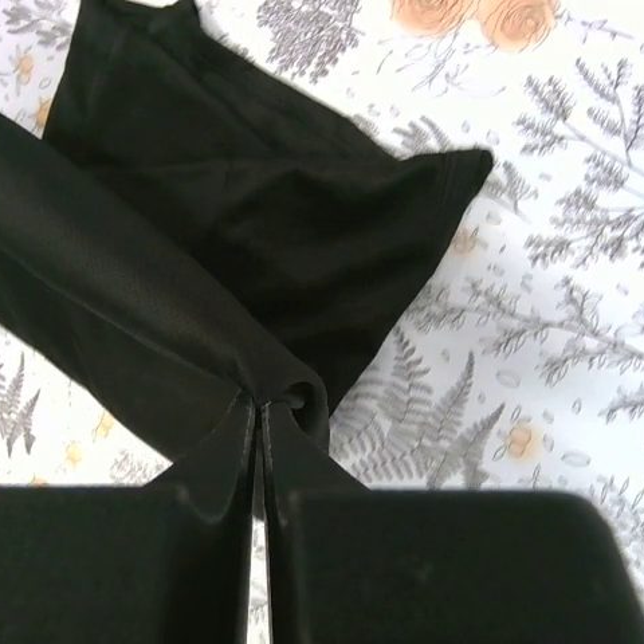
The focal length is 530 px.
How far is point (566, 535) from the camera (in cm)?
3.2
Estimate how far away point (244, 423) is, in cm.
11.1
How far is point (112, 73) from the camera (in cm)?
31.1
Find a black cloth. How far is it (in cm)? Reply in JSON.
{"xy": [203, 238], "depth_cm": 28.4}
